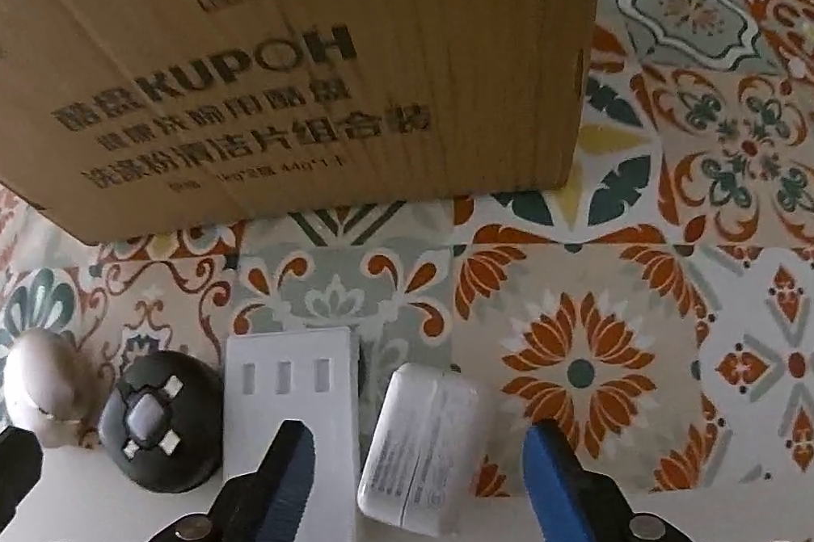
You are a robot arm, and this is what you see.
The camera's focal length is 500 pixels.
Before I pick it up, is the white power adapter wider than 0.51 inches? Write 1 for yes and 0 for no.
1
Need depth of the silver egg-shaped case from the camera.
6.7 inches
Say the depth of the black round disc.
6.1 inches
Determine the length of the white power adapter.
1.7 inches
Say which is nearer to the lens: the white power adapter or the patterned floral runner.
the white power adapter
From this vantage point, how far off is the open cardboard box?
4.6 inches
